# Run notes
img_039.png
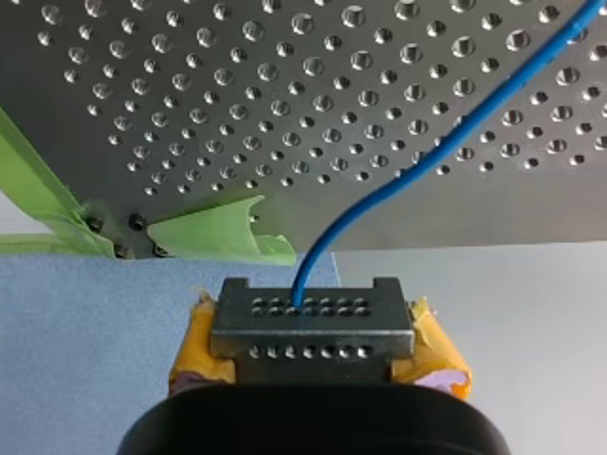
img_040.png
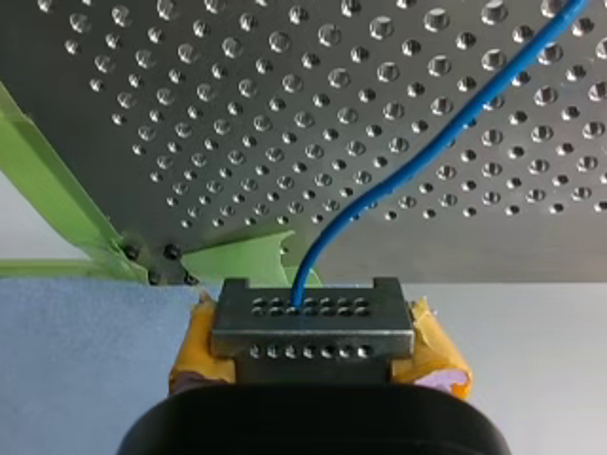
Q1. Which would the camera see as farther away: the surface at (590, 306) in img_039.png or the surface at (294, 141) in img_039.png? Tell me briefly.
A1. My answer is the surface at (590, 306) in img_039.png.

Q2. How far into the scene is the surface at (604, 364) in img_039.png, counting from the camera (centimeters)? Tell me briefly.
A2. Close to 61.2 cm.

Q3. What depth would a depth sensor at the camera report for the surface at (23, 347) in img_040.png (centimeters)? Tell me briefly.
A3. Roughly 50.4 cm.

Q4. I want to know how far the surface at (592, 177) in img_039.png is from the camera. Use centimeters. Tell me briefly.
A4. 28.1 cm or so.

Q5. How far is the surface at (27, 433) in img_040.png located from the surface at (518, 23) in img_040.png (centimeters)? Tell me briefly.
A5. That's roughly 59.8 cm.

